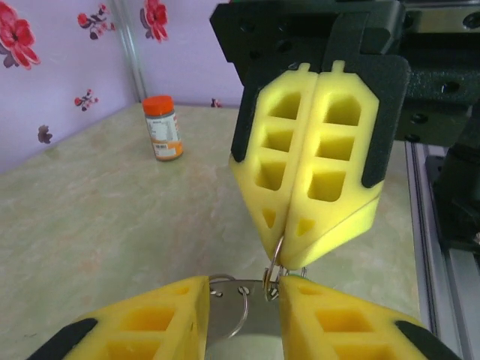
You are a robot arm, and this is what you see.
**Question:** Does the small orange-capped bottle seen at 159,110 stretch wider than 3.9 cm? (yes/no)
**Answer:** yes

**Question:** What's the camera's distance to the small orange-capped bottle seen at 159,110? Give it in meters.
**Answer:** 0.493 m

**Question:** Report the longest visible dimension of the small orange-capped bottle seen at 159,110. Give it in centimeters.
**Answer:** 11.3 cm

